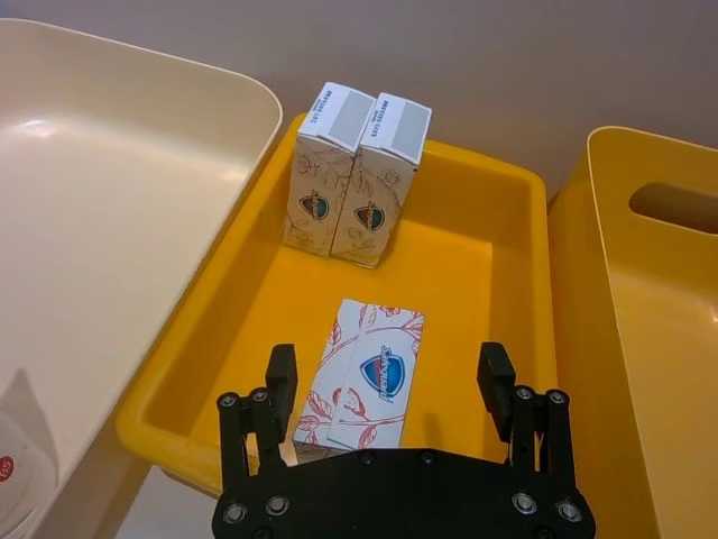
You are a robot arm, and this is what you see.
How far is the small white carton seen at <365, 376> from me, looking through this camera? No need to be exact.
Answer:
158 millimeters
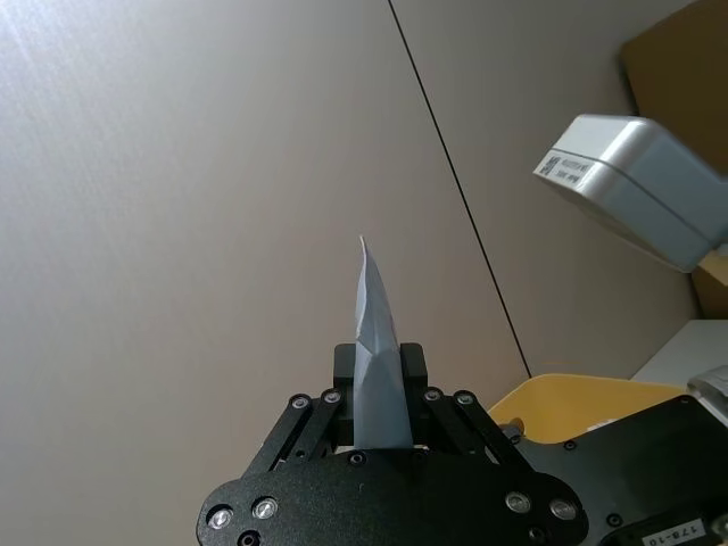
How far is the spot at <544, 125> from me, looking through this camera? No need to be exact.
Answer:
667 millimeters
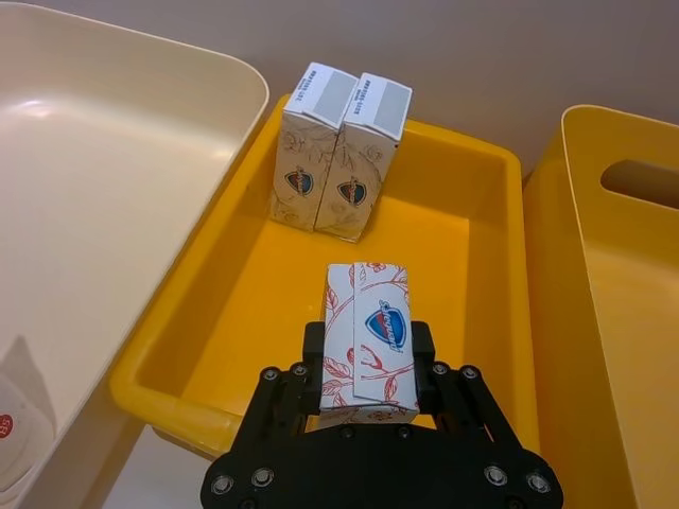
How far is the small yellow bin seen at <467, 249> from me, looking through this camera? No need to be exact.
Answer:
330 millimeters
